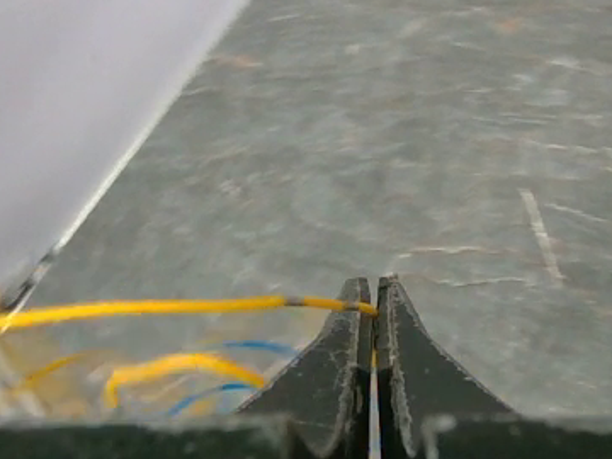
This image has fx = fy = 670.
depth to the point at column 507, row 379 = 363mm
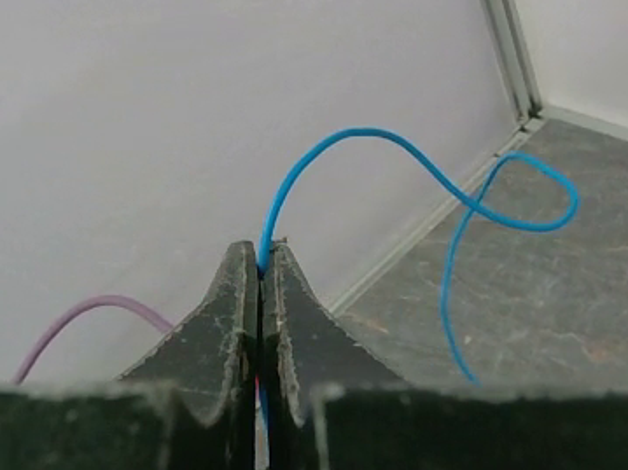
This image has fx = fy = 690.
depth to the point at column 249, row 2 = 697mm
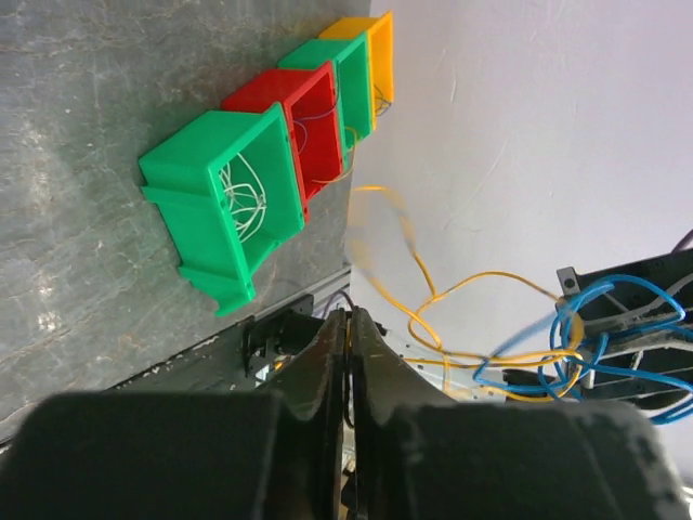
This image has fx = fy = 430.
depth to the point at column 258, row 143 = 409mm
